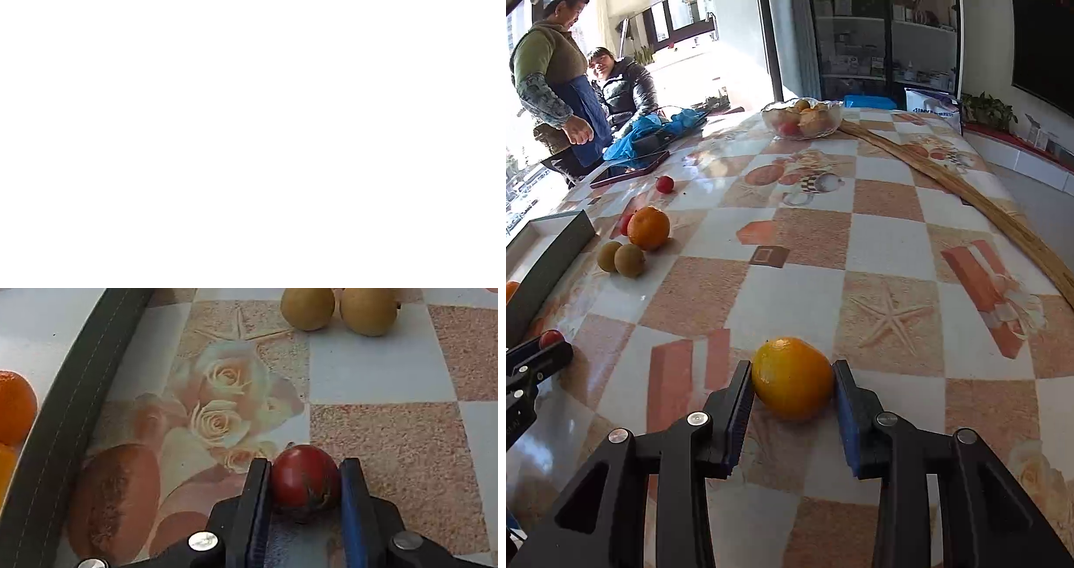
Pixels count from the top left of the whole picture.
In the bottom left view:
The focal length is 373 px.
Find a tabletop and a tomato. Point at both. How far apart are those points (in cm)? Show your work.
Tabletop: pixel (373, 382), depth: about 15.6 cm
Tomato: pixel (305, 488), depth: about 10.5 cm
Gap across the image: about 4.2 cm
Depth gap = 15.6 - 10.5 = 5.1 cm
Total distance = sqrt(gap across the image^2 + depth gap^2) = sqrt(4.2^2 + 5.1^2) = 6.6 cm
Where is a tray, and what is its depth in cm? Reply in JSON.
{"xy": [113, 322], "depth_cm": 15.3}
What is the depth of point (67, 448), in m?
0.12
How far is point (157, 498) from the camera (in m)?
0.12
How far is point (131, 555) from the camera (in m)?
0.11
